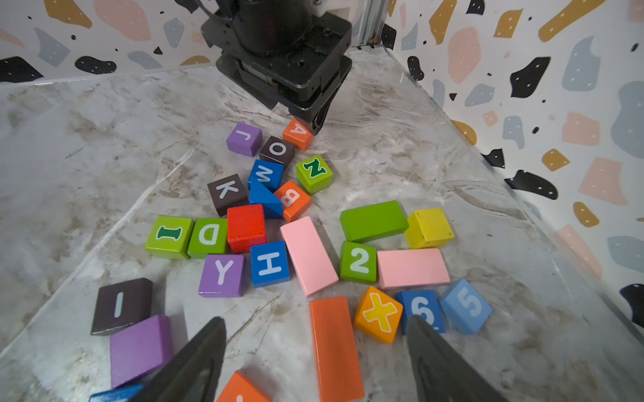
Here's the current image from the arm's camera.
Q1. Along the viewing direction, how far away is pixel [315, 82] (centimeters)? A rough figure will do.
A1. 15 centimeters

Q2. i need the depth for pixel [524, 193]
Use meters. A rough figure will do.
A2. 0.29 meters

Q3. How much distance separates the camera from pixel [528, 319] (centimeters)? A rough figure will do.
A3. 20 centimeters

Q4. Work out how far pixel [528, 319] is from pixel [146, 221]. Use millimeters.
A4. 353 millimeters

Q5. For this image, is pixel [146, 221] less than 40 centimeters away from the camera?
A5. Yep

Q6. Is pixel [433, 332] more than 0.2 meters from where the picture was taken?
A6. Nope

